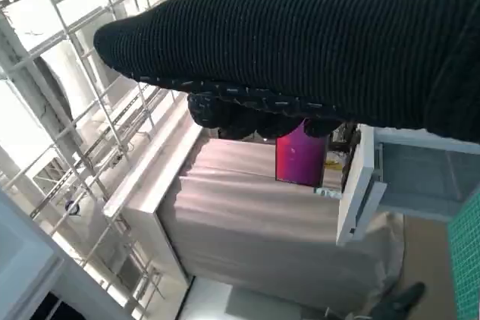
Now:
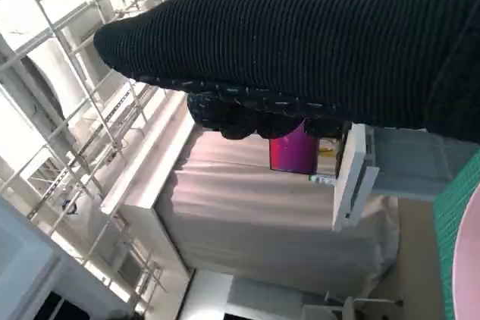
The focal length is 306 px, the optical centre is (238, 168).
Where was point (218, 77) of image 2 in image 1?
on the gripper
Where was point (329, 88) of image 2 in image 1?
on the gripper
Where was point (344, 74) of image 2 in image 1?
on the gripper
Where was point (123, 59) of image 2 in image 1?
on the gripper
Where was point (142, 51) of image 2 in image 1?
on the gripper
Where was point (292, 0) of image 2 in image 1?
on the gripper
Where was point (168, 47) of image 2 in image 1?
on the gripper
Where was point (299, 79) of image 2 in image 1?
on the gripper
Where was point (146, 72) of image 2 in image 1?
on the gripper
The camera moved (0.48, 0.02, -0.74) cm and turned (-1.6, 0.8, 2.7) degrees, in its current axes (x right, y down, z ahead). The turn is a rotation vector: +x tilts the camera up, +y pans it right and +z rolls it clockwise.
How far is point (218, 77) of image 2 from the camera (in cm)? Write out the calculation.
Same point in image 1: it moves with the camera, so can't triangulate
Depth by eye ≈ 7.0 cm
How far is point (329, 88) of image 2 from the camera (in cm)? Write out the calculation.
Same point in image 1: it moves with the camera, so can't triangulate
Depth by eye ≈ 6.2 cm
